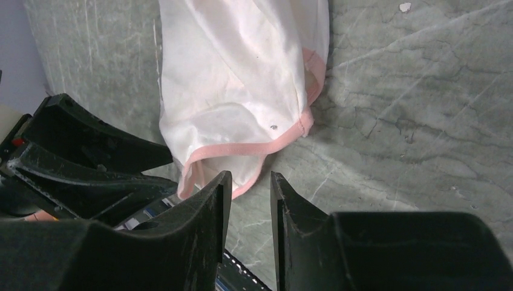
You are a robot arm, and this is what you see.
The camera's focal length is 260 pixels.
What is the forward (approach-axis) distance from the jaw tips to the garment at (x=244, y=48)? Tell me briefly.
7.2 cm.
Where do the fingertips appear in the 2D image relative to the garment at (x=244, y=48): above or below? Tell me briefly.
The fingertips appear below the garment at (x=244, y=48) in the 2D image.
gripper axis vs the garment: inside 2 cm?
No.
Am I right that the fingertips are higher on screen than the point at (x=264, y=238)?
Yes.
